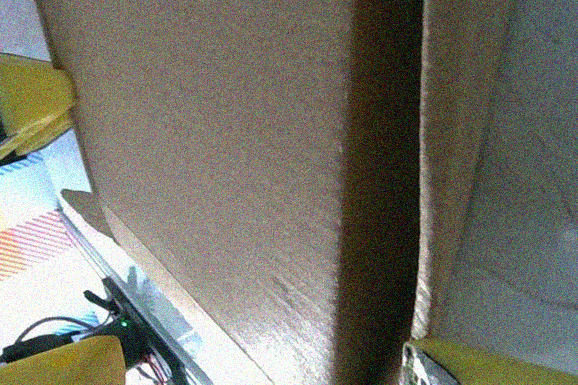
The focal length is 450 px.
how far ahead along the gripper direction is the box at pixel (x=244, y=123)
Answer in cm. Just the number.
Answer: 6.2
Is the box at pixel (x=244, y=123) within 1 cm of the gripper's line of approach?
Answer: No.
